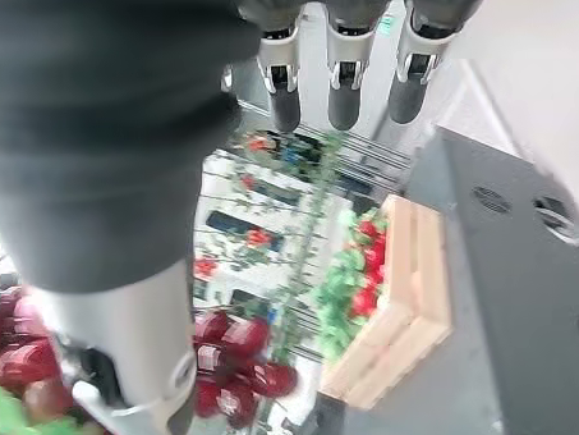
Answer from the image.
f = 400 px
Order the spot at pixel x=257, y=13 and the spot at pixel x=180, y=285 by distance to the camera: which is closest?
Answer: The spot at pixel x=180, y=285 is nearer.
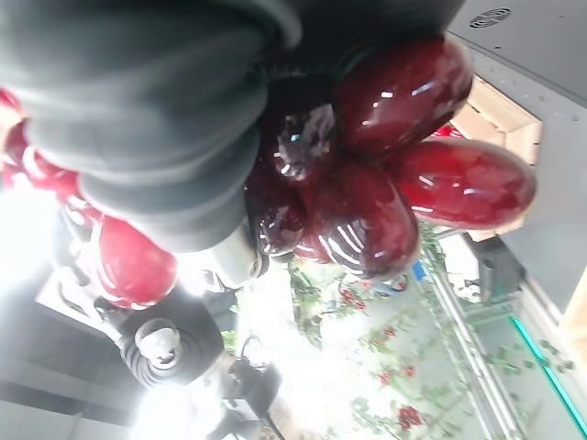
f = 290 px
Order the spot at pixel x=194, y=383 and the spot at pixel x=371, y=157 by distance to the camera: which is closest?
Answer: The spot at pixel x=371, y=157 is nearer.
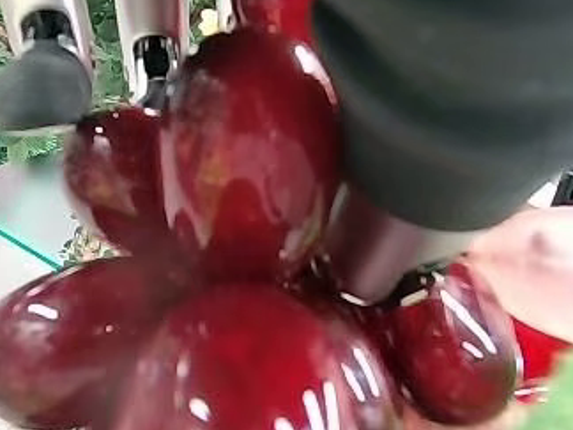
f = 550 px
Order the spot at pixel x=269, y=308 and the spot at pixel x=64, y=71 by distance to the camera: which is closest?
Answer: The spot at pixel x=269, y=308 is nearer.
